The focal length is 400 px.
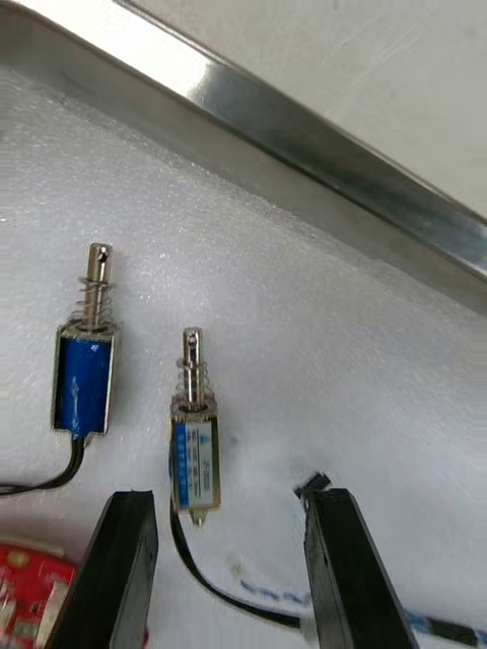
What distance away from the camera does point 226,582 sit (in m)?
0.143

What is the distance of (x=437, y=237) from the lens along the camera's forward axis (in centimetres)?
9.3

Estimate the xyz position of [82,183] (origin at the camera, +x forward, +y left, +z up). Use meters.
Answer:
(0.106, 0.040, 0.035)

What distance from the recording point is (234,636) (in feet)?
0.490

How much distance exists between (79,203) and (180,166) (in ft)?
0.095

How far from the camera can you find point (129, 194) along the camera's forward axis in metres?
0.108

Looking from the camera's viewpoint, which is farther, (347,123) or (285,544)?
(285,544)

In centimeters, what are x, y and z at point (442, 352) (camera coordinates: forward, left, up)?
(12.8, -6.8, -1.2)

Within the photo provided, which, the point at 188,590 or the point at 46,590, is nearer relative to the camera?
the point at 46,590

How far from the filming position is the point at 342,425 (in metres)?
0.132

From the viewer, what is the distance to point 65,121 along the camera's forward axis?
0.102 metres

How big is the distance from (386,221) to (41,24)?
0.081 metres

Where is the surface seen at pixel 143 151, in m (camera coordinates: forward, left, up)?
(0.106, 0.024, 0.043)

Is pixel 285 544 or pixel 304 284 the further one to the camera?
pixel 285 544

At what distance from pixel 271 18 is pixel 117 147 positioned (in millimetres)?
53

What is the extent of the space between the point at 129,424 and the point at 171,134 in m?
0.086

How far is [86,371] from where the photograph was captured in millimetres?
105

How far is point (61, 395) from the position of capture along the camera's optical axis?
0.349 feet

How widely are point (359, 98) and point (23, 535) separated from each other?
0.562ft

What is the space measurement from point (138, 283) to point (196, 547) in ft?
0.310

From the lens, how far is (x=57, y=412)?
0.107 m
